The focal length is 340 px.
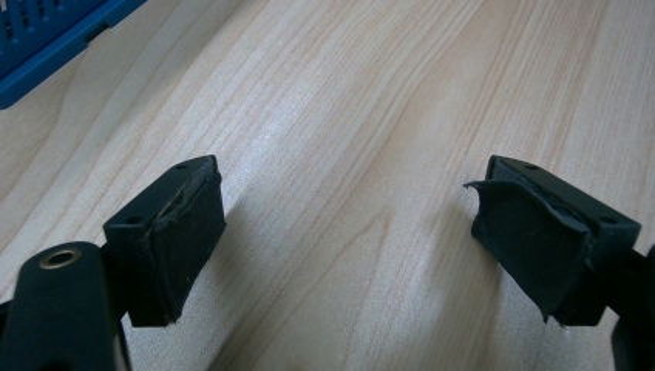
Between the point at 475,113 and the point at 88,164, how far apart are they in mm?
132

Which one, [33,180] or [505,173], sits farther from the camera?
[33,180]

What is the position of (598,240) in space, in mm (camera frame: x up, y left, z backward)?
(-10, -50, -61)

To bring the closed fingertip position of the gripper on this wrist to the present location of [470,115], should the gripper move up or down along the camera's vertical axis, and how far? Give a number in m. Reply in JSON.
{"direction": "up", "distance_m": 0.031}

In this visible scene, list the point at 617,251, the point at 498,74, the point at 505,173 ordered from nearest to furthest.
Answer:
the point at 617,251 → the point at 505,173 → the point at 498,74

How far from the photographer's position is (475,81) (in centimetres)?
12.4

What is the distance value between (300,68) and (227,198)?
57mm

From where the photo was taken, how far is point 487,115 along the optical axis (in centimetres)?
11.8

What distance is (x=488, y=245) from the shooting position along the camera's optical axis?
9.4 cm

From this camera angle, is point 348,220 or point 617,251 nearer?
point 617,251

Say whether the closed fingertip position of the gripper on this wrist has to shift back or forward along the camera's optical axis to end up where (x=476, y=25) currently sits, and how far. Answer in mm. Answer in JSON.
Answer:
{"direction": "forward", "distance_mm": 25}

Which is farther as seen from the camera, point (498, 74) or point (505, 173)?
point (498, 74)

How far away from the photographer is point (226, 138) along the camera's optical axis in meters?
0.113

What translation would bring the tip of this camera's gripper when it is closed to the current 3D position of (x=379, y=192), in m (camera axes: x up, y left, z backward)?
(0.004, -0.006, 0.007)

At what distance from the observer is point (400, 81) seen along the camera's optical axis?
0.407 ft

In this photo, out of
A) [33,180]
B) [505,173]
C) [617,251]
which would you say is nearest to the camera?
[617,251]

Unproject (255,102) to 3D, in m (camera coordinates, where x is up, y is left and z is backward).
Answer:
(0.029, 0.025, -0.119)

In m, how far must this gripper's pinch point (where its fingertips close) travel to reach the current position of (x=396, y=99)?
0.041

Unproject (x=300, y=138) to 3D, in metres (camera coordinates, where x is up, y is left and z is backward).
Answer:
(0.016, 0.009, -0.113)

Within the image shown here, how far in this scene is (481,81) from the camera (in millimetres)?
125

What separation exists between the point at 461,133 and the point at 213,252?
0.089 m

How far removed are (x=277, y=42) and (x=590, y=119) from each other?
11.9 centimetres

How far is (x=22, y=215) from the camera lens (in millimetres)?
101

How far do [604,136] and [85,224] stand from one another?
6.78 inches

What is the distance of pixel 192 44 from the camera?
131 mm

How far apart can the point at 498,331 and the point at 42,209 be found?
13.7 cm

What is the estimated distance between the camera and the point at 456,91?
12.2 centimetres
